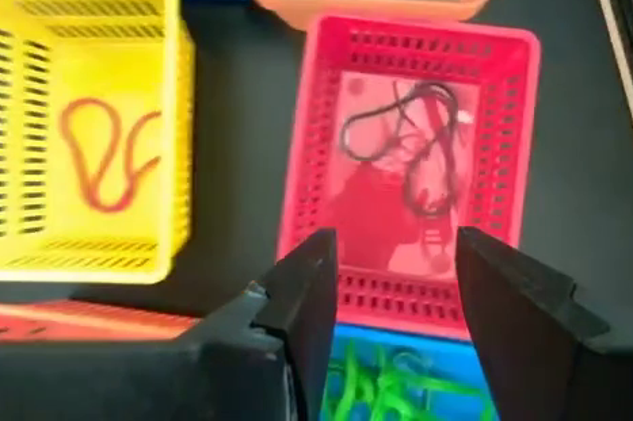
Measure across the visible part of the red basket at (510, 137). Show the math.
True span: about 15.0 cm
Edge pixels: (387, 328), (427, 23)
Span in pixels = sqrt((427 - 387)^2 + (328 - 23)^2) = 308 px
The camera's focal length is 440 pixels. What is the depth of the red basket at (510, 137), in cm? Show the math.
Depth = focal length * true span / span in pixels = 440 * 15.0 / 308 = 21.4 cm
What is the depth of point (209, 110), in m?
0.28
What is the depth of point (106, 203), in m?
0.27
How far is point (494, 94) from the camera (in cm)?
24.9
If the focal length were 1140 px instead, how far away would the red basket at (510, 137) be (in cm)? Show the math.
Depth = focal length * true span / span in pixels = 1140 * 15.0 / 308 = 55.5 cm
